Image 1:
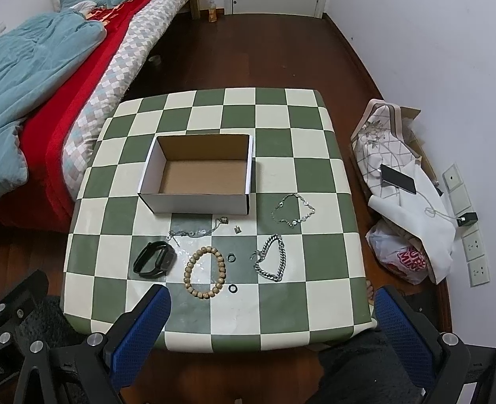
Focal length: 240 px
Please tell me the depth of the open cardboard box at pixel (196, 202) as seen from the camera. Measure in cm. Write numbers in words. thirty-seven centimetres
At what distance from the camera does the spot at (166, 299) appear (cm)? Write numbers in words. ten centimetres
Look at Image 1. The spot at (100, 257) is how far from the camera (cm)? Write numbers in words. thirty-seven centimetres
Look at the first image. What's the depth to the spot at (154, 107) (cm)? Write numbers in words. fifty-three centimetres
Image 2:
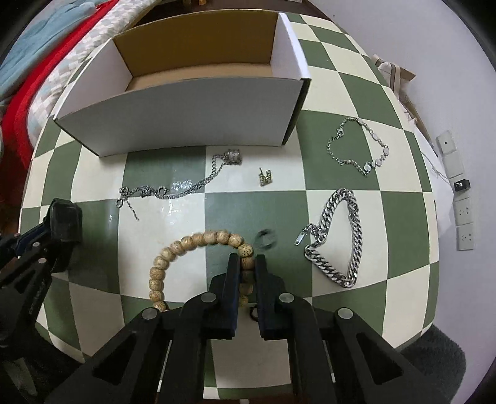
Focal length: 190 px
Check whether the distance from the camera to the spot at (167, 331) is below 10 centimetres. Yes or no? yes
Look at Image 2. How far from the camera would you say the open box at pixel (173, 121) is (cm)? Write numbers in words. eleven centimetres
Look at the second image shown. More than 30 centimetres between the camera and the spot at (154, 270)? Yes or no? no
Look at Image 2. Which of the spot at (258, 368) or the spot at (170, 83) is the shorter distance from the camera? the spot at (170, 83)
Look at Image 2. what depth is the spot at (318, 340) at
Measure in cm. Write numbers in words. five centimetres
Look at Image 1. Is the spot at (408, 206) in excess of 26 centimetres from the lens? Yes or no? yes
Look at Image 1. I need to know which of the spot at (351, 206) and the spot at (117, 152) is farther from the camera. the spot at (117, 152)
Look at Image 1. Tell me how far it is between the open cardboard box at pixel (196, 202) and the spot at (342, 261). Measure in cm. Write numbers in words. twenty-five centimetres
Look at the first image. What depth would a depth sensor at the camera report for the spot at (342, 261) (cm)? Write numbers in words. thirty-six centimetres
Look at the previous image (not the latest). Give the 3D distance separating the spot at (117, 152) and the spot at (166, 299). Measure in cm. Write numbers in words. forty-seven centimetres
